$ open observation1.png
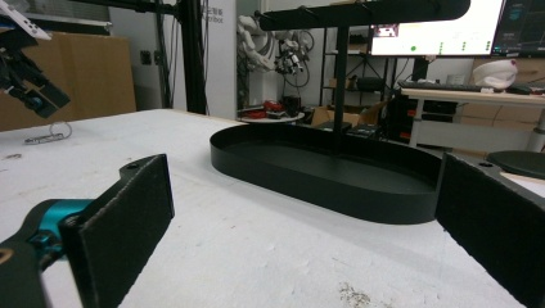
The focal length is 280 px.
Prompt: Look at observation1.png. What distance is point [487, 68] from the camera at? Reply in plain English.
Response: Somewhere near 1.461 meters.

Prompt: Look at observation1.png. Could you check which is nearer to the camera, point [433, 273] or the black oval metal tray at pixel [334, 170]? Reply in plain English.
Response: Closer: point [433, 273]

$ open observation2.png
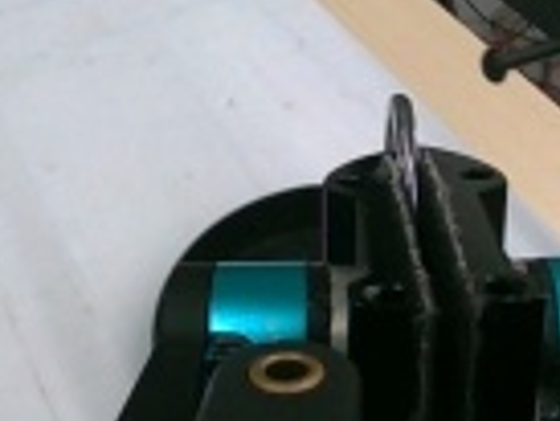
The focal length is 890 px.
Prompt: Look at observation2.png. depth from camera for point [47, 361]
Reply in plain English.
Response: 0.380 meters or so.

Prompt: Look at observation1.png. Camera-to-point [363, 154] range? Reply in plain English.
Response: That's 0.381 meters.

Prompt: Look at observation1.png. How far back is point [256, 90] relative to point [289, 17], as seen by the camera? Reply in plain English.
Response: Roughly 3.142 meters farther from the camera.

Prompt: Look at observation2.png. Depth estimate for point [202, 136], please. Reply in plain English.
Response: Depth: 0.477 meters.

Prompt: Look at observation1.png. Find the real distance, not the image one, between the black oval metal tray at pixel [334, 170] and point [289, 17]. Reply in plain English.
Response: Close to 0.208 meters.

